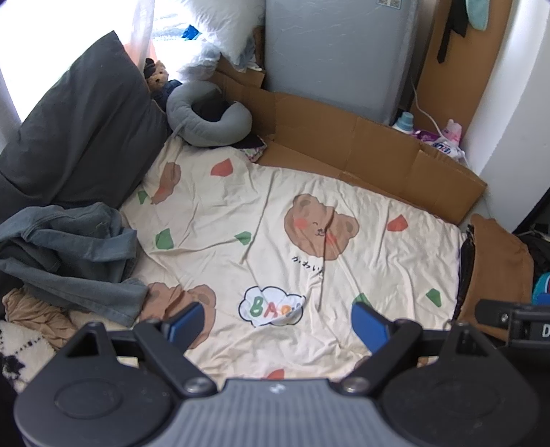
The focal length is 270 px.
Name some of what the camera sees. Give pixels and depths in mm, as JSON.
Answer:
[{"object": "grey neck pillow", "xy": [211, 121], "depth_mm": 817}, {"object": "grey cabinet", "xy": [334, 41], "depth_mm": 643}, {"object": "crumpled grey-blue garment", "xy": [70, 255], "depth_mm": 493}, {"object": "brown garment", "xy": [497, 262], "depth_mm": 530}, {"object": "dark grey pillow", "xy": [84, 132], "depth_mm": 554}, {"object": "small teddy", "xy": [157, 78], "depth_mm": 751}]

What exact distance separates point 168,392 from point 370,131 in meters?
0.83

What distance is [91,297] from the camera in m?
0.50

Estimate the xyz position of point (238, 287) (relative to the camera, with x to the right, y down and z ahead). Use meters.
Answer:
(-0.086, 0.149, 0.616)

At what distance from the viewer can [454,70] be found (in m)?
0.67

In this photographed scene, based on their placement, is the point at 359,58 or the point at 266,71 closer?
the point at 359,58

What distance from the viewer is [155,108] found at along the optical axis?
30.06 inches

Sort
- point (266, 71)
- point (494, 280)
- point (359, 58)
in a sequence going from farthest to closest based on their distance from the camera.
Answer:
point (266, 71) > point (359, 58) > point (494, 280)

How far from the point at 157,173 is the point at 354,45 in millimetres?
714

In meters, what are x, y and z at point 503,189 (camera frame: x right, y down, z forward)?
(0.670, -0.112, 0.575)

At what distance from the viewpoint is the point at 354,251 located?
683mm

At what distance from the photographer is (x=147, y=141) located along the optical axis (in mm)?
744

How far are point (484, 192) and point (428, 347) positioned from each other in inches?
31.41

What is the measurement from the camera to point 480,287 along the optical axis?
0.50m

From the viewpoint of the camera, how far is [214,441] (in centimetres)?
3.8

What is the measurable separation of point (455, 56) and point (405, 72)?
241 mm

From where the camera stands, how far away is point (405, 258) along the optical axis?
66.9 cm

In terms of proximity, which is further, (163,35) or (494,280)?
(163,35)
